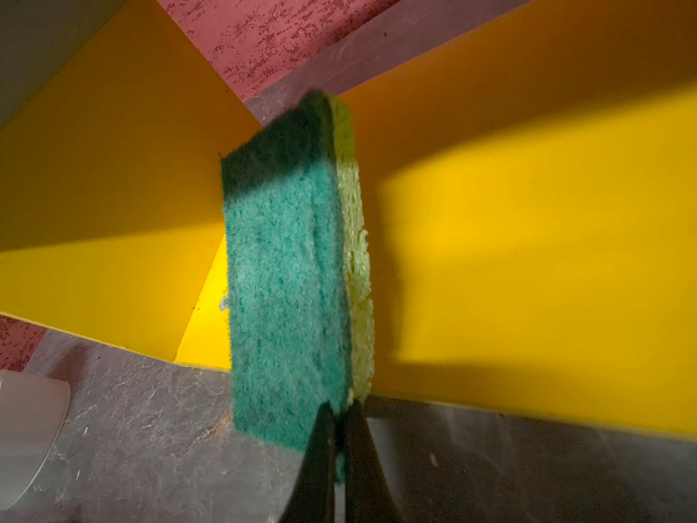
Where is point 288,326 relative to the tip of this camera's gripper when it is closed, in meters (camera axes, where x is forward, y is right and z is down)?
(0.009, -0.016, -0.027)

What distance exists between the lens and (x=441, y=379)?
0.11 m

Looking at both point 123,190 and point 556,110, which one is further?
point 123,190

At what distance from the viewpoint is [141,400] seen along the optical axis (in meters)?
0.20

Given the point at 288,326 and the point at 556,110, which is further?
the point at 556,110

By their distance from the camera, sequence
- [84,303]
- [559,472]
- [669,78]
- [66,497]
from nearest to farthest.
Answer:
[559,472], [669,78], [84,303], [66,497]

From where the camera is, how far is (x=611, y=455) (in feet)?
0.28

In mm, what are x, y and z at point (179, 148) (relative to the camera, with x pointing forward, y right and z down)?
(192, -115, -72)

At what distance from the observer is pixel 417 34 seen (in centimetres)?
23.8

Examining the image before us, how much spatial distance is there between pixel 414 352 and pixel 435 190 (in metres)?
0.07

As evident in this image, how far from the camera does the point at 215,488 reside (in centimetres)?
13.9

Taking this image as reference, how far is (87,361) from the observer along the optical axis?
26.7 centimetres

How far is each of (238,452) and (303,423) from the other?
6.8 cm

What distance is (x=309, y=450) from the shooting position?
0.243ft

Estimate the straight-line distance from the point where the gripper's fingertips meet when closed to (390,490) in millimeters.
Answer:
35

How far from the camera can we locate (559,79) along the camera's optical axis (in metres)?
0.13

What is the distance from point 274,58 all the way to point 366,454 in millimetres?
423

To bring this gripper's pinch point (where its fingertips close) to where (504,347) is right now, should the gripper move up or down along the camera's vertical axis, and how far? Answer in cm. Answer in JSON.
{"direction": "up", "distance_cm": 2.2}

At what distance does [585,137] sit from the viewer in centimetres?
11.5

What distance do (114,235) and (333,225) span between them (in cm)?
14.6

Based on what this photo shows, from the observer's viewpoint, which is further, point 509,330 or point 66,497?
point 66,497

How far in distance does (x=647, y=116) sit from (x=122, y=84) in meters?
0.25

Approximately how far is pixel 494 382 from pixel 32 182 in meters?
0.22

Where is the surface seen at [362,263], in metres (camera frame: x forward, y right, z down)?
(0.098, 0.004, 0.001)

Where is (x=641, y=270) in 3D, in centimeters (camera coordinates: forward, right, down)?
(9.1, 8.6, 0.2)

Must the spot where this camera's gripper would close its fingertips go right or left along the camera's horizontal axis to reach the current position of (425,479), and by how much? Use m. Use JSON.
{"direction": "right", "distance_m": 0.032}

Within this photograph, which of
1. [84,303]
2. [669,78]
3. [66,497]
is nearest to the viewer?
[669,78]
